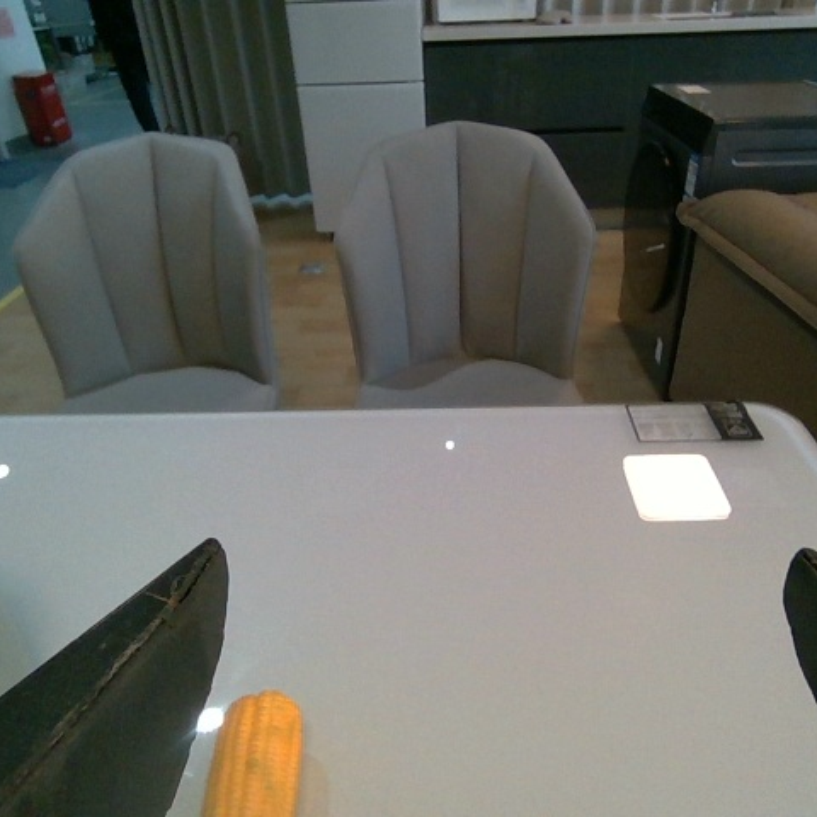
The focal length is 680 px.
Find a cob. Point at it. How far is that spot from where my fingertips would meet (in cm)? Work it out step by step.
Where the fingertips would meet: pixel (503, 568), depth ≈ 10.0 cm
Cob: pixel (254, 756), depth ≈ 38.2 cm
Ahead = object depth - fingertip depth = 38.2 - 10.0 = 28.2 cm
Right of the fingertips ≈ -11.9 cm
Down from the fingertips ≈ 17.1 cm
Total distance = sqrt(ahead^2 + right^2 + down^2) = sqrt(28.2^2 + (-11.9)^2 + 17.1^2) = 35.1 cm
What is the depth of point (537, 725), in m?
0.467
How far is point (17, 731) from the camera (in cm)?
6.4
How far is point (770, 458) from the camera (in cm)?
73.0
